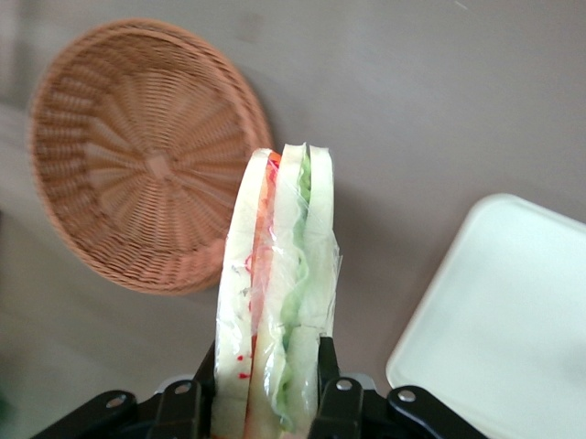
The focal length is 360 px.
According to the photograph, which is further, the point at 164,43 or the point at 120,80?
the point at 120,80

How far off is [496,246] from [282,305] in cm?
32.3

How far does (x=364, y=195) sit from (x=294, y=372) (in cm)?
29.0

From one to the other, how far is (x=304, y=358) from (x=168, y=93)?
0.368 m

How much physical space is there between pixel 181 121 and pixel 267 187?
0.894 feet

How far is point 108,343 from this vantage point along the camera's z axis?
1.696 feet

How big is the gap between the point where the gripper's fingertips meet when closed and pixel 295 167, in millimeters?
89

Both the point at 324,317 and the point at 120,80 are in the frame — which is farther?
the point at 120,80

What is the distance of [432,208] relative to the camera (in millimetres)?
387

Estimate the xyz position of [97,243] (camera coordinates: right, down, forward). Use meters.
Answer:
(-0.245, 0.023, 0.437)

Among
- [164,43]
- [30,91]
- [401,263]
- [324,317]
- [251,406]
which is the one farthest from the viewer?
[30,91]

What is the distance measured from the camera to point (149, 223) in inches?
17.44

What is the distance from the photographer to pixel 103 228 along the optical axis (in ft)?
1.474

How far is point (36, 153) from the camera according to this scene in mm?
408

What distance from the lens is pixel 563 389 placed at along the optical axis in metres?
0.394

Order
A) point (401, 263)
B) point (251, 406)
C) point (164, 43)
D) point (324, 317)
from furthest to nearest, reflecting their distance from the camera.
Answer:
point (401, 263)
point (164, 43)
point (324, 317)
point (251, 406)

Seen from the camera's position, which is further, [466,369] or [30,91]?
[30,91]

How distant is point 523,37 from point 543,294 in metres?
0.263

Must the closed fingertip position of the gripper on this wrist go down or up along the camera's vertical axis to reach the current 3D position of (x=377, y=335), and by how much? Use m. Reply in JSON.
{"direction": "down", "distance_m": 0.082}

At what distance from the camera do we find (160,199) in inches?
17.07

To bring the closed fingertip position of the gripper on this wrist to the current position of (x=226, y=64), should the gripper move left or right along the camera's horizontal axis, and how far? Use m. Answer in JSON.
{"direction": "left", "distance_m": 0.054}

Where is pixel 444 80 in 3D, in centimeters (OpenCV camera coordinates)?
(15.1, -14.7, 35.8)

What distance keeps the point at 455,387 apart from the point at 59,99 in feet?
1.869

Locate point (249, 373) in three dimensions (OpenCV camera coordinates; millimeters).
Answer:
(-17, 54, 130)

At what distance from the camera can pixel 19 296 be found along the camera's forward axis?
0.533 metres

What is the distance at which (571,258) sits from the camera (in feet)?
1.200

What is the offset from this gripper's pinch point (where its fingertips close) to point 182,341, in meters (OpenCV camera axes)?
(-0.145, 0.110, 0.327)
